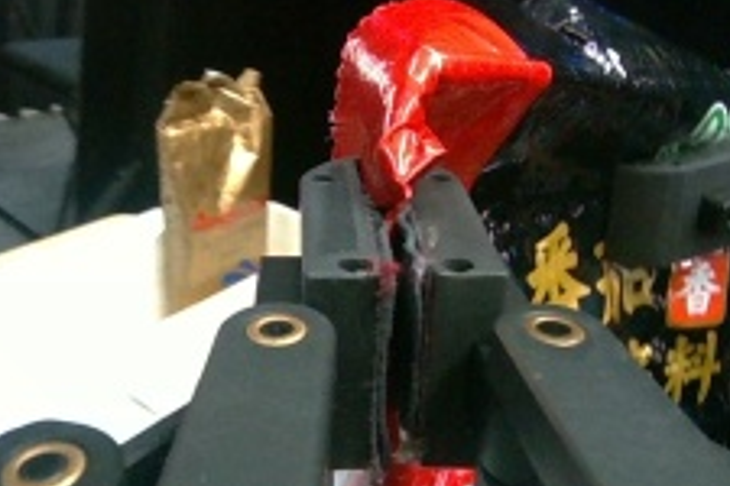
I need the width of the packet at <215, 115>.
Answer:
approx. 67mm
Could you tell me how long the packet at <215, 115> is in the real world?
Answer:
approx. 133mm
Guess how far the packet at <215, 115> is from the lens.
Answer:
approx. 406mm
